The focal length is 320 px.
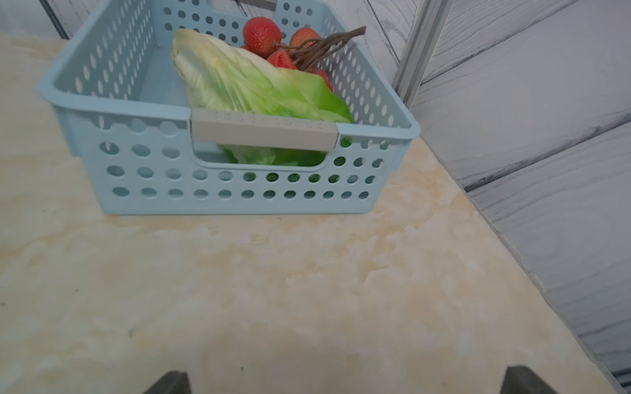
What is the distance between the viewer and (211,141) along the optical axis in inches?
6.69

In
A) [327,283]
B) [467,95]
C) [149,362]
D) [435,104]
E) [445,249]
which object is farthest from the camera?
[435,104]

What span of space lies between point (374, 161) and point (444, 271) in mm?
95

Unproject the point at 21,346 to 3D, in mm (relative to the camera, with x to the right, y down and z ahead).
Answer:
(-129, 62, 154)

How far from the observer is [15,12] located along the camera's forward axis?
1.138 feet

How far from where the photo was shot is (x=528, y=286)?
24.1cm

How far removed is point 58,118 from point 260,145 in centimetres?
9.4

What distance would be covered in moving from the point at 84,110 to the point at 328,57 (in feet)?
0.801

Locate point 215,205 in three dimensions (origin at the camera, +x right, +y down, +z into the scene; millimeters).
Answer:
(-64, 5, 216)

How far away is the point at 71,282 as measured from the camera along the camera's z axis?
178 millimetres

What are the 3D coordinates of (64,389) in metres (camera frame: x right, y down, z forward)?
(-0.105, 0.076, 0.146)

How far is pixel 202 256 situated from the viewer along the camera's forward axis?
202mm

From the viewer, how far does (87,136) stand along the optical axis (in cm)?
16.9

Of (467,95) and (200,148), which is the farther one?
(467,95)

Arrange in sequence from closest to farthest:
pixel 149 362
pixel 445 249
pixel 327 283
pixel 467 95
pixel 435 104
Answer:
pixel 149 362, pixel 327 283, pixel 445 249, pixel 467 95, pixel 435 104

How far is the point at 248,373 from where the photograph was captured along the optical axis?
16.3cm

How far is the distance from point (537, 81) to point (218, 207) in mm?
336

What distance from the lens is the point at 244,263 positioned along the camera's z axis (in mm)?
204

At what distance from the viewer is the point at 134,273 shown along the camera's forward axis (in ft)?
0.613

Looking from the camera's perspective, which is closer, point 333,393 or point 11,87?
point 333,393

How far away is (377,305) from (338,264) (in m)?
0.036

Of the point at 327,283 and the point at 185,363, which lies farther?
the point at 327,283

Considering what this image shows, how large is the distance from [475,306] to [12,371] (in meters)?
0.253
